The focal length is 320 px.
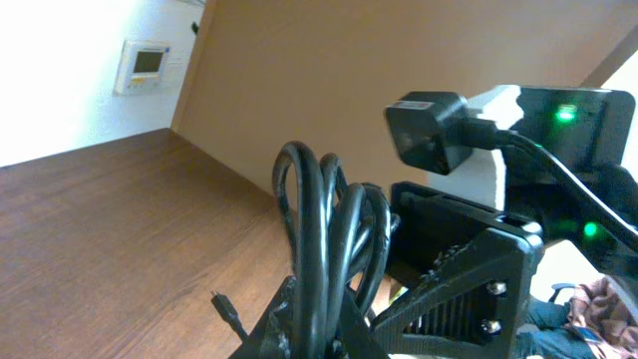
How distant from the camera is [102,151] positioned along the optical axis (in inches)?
29.97

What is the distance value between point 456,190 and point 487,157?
0.032m

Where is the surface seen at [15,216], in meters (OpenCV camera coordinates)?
(-0.501, 0.060, 0.528)

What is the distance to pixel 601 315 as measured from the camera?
72.37 inches

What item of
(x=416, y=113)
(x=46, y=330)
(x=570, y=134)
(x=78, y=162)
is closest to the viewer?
(x=416, y=113)

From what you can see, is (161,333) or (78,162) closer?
(161,333)

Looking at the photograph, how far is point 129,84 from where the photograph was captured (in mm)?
739

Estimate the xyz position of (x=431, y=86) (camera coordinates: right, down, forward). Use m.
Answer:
(0.257, -0.217, 0.745)

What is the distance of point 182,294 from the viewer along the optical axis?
1.839 ft

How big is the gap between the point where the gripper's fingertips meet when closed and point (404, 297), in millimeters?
67

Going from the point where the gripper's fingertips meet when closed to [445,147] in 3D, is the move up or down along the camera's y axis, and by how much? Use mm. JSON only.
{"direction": "up", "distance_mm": 52}

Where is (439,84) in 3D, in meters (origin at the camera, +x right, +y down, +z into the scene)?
(0.274, -0.220, 0.740)

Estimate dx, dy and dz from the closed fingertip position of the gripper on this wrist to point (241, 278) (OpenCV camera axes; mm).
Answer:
(-157, 165, 558)

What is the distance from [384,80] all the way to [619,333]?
6.503 ft

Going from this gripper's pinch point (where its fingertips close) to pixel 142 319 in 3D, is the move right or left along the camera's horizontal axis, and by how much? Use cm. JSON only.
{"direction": "left", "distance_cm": 27.2}

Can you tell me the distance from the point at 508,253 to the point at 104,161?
0.830 metres

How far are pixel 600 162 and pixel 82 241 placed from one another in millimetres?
691

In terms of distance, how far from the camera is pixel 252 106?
2.970 feet

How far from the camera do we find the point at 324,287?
0.232 feet

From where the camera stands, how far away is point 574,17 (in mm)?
612

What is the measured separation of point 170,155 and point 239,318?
51.2 cm

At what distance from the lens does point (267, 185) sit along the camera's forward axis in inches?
38.02

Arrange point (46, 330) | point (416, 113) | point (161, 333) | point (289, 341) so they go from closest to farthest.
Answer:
point (289, 341) < point (416, 113) < point (46, 330) < point (161, 333)

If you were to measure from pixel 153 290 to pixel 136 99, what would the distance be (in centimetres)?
50.1

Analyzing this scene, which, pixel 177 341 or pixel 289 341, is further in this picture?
pixel 177 341

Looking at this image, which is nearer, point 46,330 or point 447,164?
point 447,164

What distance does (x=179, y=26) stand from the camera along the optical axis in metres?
0.802
